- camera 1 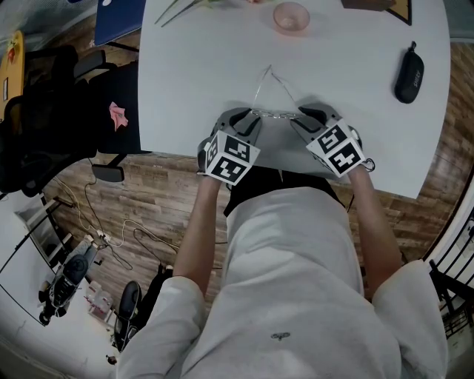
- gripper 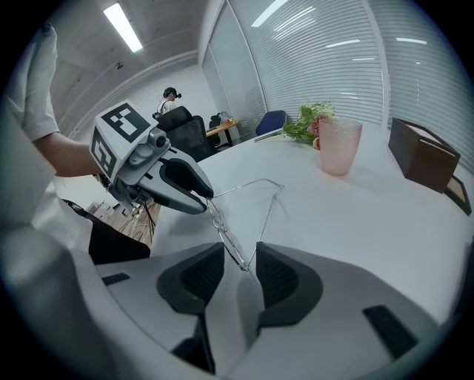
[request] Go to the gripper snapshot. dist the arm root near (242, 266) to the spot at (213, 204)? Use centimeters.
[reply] 13.7 centimetres.
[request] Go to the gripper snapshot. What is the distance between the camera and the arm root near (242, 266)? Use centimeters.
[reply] 12.0 centimetres.
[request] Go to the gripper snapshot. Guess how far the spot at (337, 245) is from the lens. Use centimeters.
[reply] 9.9 centimetres.
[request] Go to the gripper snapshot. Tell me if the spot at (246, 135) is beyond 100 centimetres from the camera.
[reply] Yes.
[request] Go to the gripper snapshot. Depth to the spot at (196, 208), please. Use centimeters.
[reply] 15.6 centimetres.
